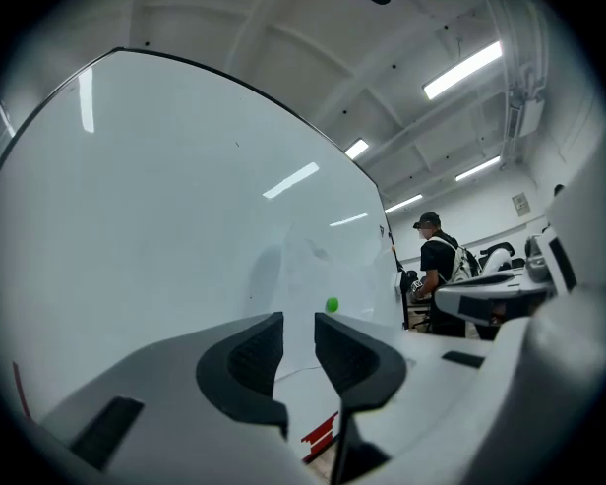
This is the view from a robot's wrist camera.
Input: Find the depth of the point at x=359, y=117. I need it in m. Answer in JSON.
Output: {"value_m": 2.105}
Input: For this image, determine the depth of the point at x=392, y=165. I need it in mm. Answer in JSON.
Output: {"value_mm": 3137}
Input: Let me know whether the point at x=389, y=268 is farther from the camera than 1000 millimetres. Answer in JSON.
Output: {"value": false}
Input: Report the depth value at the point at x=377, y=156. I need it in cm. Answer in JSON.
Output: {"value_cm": 282.0}
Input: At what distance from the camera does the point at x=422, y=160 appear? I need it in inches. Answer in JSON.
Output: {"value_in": 111.9}
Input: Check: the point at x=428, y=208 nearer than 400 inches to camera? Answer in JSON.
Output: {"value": true}
